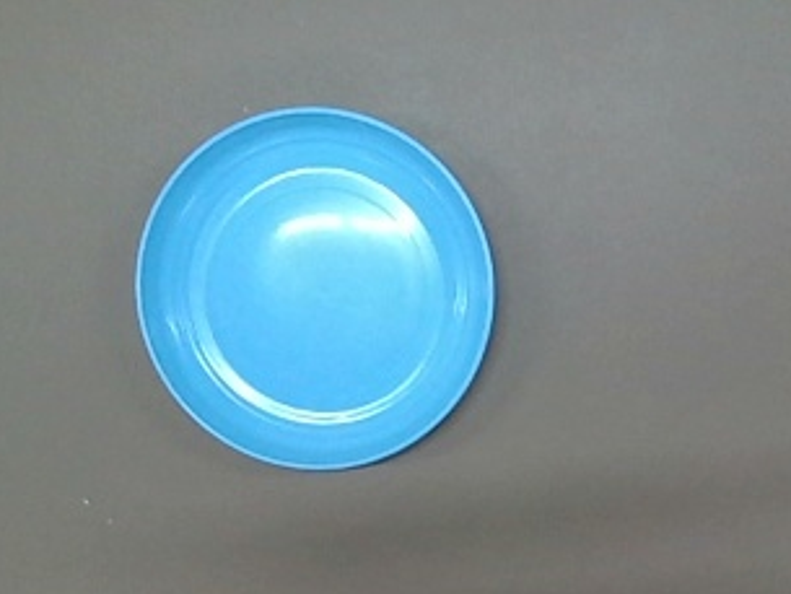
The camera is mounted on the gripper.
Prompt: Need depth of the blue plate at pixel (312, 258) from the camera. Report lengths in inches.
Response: 22.4 in

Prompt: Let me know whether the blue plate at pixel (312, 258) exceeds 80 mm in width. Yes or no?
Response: yes

